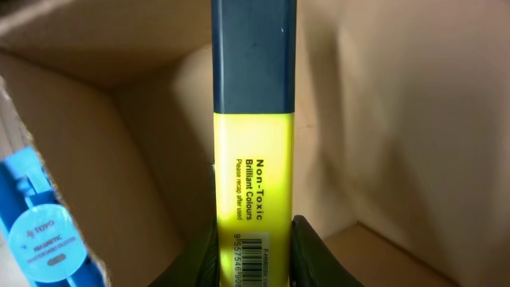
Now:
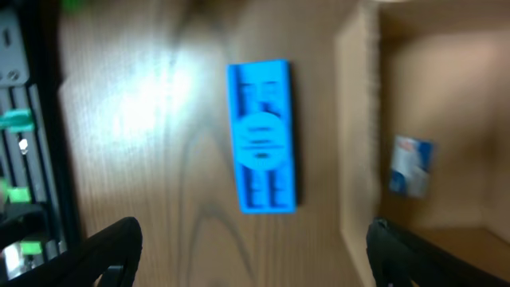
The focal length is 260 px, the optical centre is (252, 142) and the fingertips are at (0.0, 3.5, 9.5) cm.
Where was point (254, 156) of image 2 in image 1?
[47, 264]
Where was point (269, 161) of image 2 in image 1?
[67, 262]
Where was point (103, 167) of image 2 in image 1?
out of view
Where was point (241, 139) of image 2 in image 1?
[23, 251]
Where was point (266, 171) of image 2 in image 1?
[72, 276]
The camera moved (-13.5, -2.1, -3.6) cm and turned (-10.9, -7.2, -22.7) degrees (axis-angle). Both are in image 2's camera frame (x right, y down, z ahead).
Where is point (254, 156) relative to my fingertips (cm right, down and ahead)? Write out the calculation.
Match in image 1: (47, 264)
Lens distortion: small
Without the rotation = (47, 264) rotated by (10.9, 7.2, 22.7) degrees = (84, 132)
Shift in x = 84 - 254 = -170 px
Pixels from centre = 84 - 252 = -168 px
Depth = (focal length * move right - pixels from centre * move ahead) / shift = (260 * (-13.5) - (-168) * (-3.6)) / (-170) = (-3510 - 604.8) / (-170) = -4114.8 / (-170) = 24.2 cm
Right of the camera = (x - centre x) * depth / focal length = (254 - 252) * 24.2 / 260 = 0.2 cm
Down from the camera = (y - centre y) * depth / focal length = (156 - 142) * 24.2 / 260 = 1.3 cm
Offset = (right, down, depth) - fingertips = (0.2, 1.3, 24.2) - (0.0, 3.5, 9.5) = (0.2, -2.2, 14.7) cm
Between the fingers? no
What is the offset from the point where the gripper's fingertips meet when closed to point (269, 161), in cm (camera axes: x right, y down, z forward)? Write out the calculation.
Match in image 1: (67, 262)
Lens distortion: small
Without the rotation = (67, 262) rotated by (10.9, 7.2, 22.7) degrees = (99, 137)
Shift in x = 99 - 269 = -170 px
Pixels from centre = 99 - 252 = -153 px
Depth = (focal length * move right - pixels from centre * move ahead) / shift = (260 * (-13.5) - (-153) * (-3.6)) / (-170) = (-3510 - 550.8) / (-170) = -4060.8 / (-170) = 23.9 cm
Right of the camera = (x - centre x) * depth / focal length = (269 - 252) * 23.9 / 260 = 1.6 cm
Down from the camera = (y - centre y) * depth / focal length = (161 - 142) * 23.9 / 260 = 1.7 cm
Offset = (right, down, depth) - fingertips = (1.6, 1.7, 23.9) - (0.0, 3.5, 9.5) = (1.6, -1.8, 14.4) cm
Between the fingers? no
